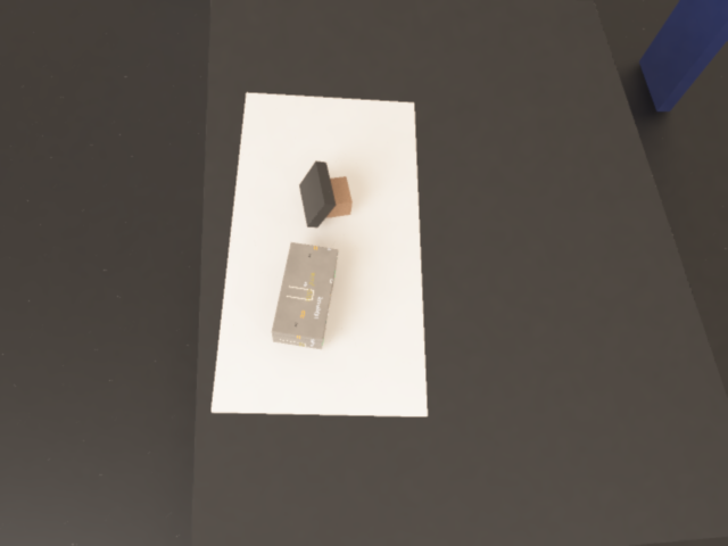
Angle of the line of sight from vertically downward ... 26 deg
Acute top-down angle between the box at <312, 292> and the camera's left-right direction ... 82 deg
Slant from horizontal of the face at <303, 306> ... 0 deg
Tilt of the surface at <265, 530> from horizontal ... 0 deg
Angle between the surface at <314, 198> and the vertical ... 24 deg
